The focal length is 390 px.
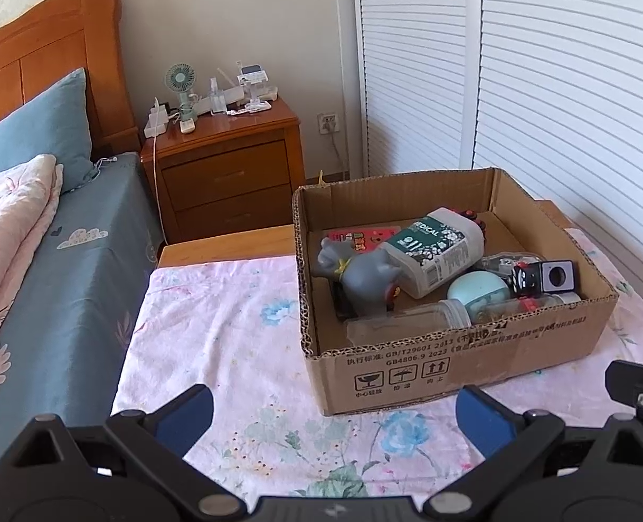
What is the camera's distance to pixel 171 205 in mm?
1144

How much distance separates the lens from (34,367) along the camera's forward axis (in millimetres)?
465

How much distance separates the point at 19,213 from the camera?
710mm

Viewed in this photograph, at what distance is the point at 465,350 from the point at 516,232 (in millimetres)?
229

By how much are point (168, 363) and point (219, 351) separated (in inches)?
2.08

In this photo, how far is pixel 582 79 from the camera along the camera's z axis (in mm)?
460

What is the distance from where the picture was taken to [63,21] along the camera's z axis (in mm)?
908

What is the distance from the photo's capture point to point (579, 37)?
428 mm

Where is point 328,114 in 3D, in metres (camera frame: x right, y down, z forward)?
(0.026, -0.603, 1.534)

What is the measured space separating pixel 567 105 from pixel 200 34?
1.21 m

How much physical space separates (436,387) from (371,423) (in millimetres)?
57

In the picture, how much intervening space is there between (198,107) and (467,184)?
107.5 cm

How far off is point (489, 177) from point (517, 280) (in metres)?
0.18

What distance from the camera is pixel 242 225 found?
126.8cm

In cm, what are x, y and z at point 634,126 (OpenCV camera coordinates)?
(42.8, -20.0, 39.2)

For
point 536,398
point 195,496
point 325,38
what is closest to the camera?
point 195,496

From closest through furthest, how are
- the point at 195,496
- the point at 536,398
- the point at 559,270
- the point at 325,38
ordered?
1. the point at 195,496
2. the point at 536,398
3. the point at 559,270
4. the point at 325,38

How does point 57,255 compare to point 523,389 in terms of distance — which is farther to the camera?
point 57,255

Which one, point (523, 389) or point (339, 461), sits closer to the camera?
point (339, 461)

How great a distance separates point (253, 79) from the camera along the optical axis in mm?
1139

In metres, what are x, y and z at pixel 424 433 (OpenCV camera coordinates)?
(0.077, 0.128, 0.266)

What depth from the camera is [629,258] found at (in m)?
0.46

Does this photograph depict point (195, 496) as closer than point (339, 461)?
Yes
